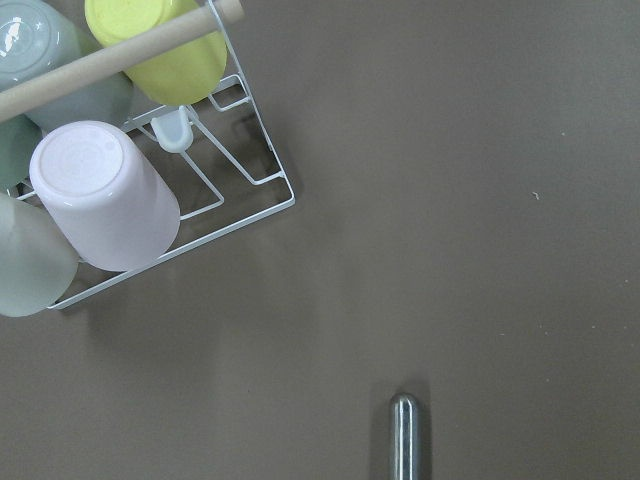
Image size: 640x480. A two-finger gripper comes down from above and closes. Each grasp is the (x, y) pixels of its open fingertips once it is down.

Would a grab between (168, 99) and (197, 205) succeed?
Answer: Yes

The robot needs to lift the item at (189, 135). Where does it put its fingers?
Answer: [[175, 182], [200, 106]]

